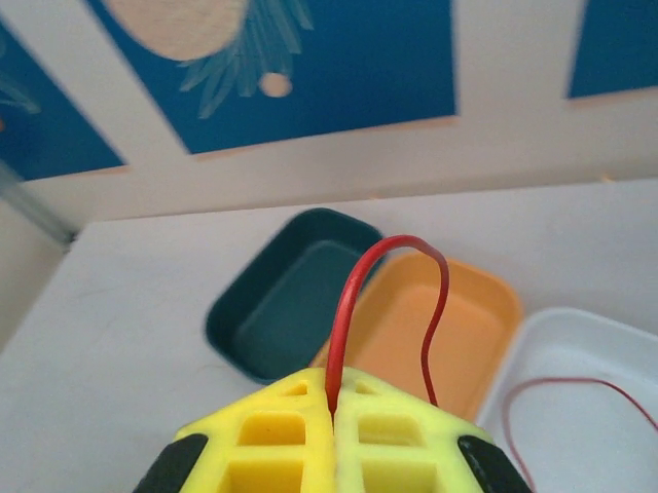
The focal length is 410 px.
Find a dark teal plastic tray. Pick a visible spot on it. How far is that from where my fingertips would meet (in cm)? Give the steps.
Where the fingertips would meet: pixel (332, 390), depth ≈ 9.4 cm
Dark teal plastic tray: pixel (268, 324), depth ≈ 56.0 cm
Ahead = object depth - fingertip depth = 56.0 - 9.4 = 46.6 cm
Right of the fingertips ≈ -8.2 cm
Down from the fingertips ≈ 7.4 cm
Total distance = sqrt(ahead^2 + right^2 + down^2) = sqrt(46.6^2 + (-8.2)^2 + 7.4^2) = 47.9 cm
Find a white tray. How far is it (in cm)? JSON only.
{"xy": [583, 441], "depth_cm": 37.8}
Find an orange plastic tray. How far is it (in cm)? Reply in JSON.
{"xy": [483, 313], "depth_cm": 47.7}
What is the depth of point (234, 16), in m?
0.463
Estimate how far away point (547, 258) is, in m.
0.505
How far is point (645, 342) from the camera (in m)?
0.365
